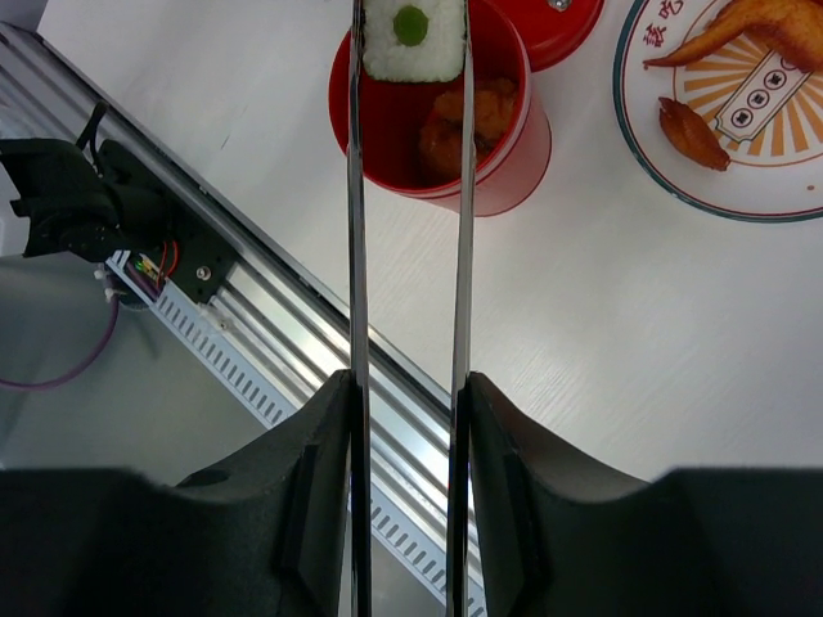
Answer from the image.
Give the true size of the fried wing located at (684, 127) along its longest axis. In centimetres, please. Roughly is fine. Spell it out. six centimetres
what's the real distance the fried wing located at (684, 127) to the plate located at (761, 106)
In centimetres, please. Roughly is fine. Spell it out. five centimetres
